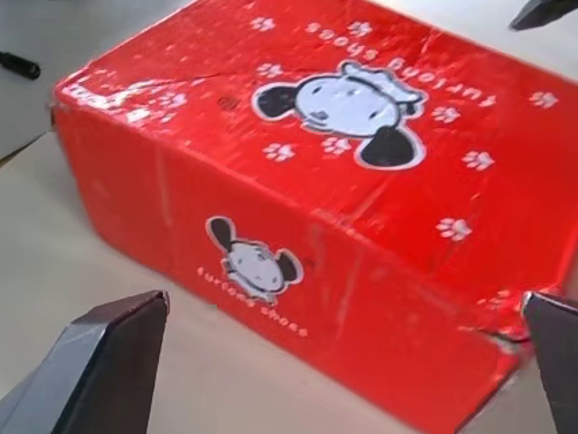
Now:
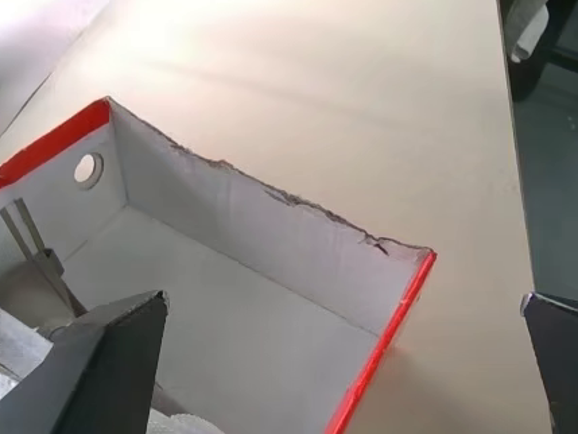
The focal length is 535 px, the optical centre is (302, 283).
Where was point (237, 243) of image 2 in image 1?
hidden
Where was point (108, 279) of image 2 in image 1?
hidden
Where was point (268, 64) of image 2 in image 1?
[452, 12]
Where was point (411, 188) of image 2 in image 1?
out of view
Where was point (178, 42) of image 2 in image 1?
out of view
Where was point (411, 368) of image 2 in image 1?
out of view
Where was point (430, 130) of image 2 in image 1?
out of view
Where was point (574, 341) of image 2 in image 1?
on the gripper
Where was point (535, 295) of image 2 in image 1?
on the gripper
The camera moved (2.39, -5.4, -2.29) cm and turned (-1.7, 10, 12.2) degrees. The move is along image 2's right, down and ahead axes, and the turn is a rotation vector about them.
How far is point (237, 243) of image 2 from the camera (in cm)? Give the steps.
In image 1: hidden, so can't triangulate
Depth by eye ≈ 29.1 cm
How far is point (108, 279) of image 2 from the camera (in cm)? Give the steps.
In image 1: hidden, so can't triangulate
Depth by eye ≈ 28.9 cm
